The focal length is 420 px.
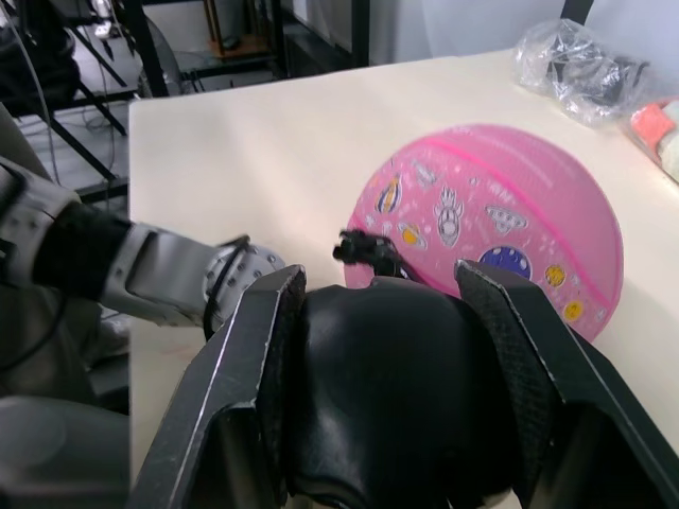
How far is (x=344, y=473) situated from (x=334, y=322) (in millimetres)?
26

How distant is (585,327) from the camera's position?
0.235 meters

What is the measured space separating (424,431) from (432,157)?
8.12 inches

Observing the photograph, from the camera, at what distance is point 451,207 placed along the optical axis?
0.733ft

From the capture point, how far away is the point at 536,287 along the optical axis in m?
0.073

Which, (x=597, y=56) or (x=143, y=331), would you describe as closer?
(x=143, y=331)

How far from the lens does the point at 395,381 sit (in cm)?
6.7

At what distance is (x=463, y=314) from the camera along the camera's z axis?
8.1 cm

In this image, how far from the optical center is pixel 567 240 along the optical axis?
0.705ft

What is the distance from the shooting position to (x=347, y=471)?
0.199 feet

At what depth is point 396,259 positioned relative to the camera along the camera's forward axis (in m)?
0.224

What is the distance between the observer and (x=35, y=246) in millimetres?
241

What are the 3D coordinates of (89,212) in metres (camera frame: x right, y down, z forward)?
(-0.158, -0.026, 0.265)

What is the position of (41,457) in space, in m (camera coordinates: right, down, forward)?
(-0.252, 0.177, 0.354)

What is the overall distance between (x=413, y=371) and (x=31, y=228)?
0.259 metres

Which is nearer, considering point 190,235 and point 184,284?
point 184,284

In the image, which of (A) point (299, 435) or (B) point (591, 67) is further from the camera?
(B) point (591, 67)

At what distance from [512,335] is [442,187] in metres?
0.172

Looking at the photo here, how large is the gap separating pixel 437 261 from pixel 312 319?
0.152 m

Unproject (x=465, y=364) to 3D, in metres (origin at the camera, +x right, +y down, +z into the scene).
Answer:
(0.022, 0.019, 0.071)

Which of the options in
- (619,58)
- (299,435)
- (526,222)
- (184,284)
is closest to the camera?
(299,435)

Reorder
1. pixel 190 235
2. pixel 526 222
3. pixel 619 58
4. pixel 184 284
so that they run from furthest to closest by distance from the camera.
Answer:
pixel 619 58 → pixel 190 235 → pixel 184 284 → pixel 526 222

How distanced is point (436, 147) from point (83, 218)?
0.738ft
